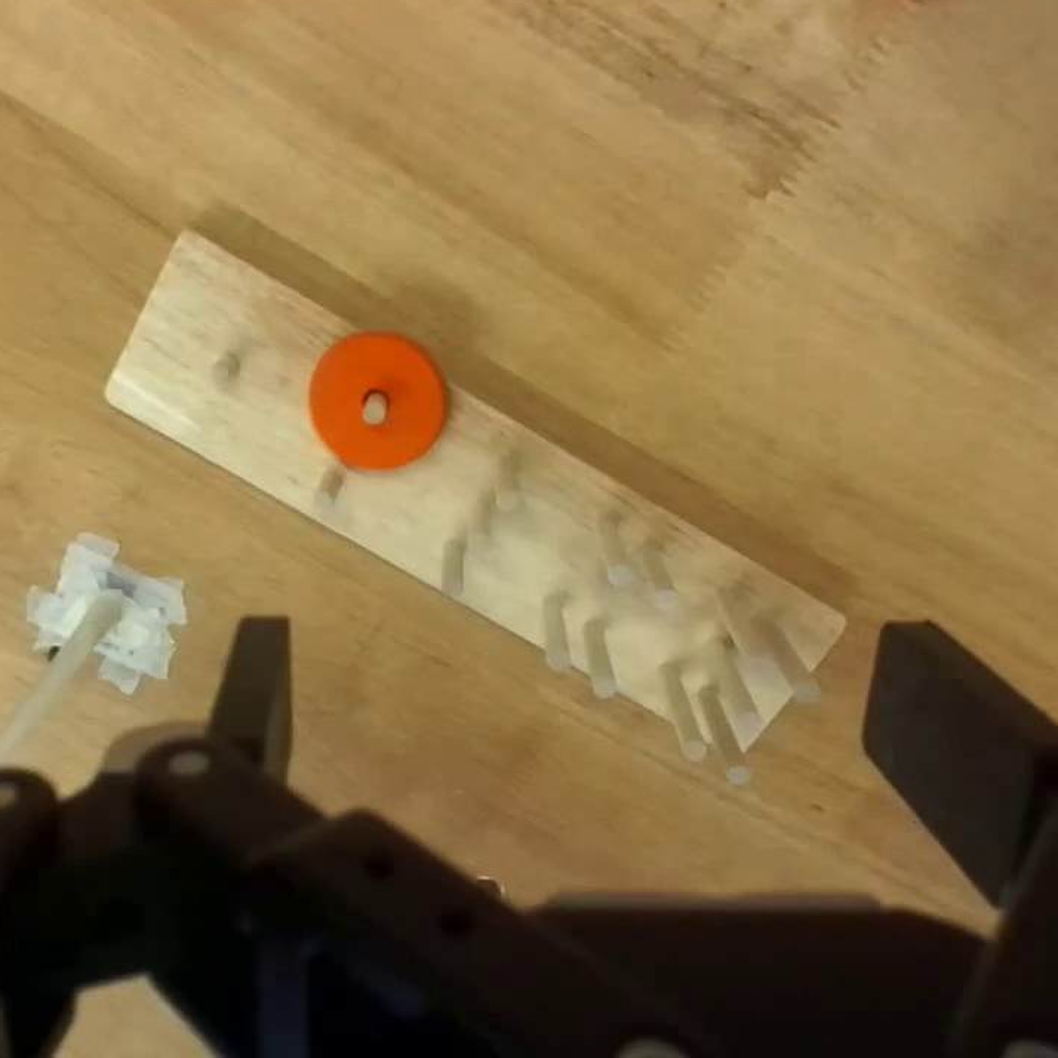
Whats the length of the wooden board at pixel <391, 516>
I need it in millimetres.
216 millimetres

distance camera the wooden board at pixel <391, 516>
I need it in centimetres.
31.1 centimetres

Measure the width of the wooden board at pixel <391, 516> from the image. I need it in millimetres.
54 millimetres

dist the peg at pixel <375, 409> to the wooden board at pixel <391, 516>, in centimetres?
3.9 centimetres

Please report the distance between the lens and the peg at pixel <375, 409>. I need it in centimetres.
28.5 centimetres

